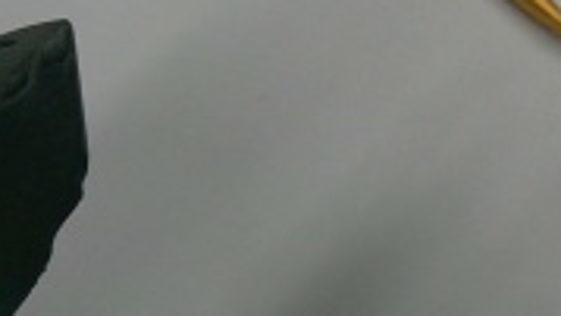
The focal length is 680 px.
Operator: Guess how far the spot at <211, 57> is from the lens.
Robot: About 17.7cm.
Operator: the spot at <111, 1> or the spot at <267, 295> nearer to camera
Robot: The spot at <267, 295>.
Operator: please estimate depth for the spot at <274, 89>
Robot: About 17.4cm.
